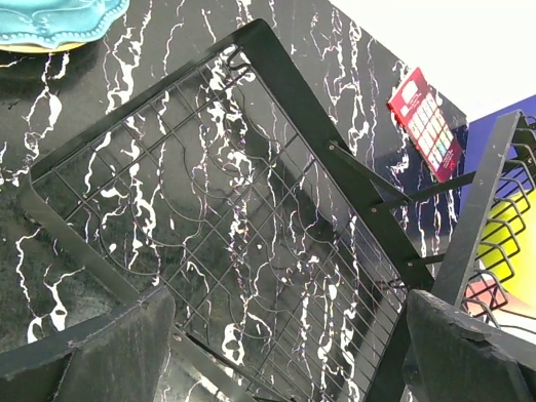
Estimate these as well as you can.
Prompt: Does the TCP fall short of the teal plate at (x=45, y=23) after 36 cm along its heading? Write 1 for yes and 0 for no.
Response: 0

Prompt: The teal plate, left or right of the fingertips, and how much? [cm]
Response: left by 18.5 cm

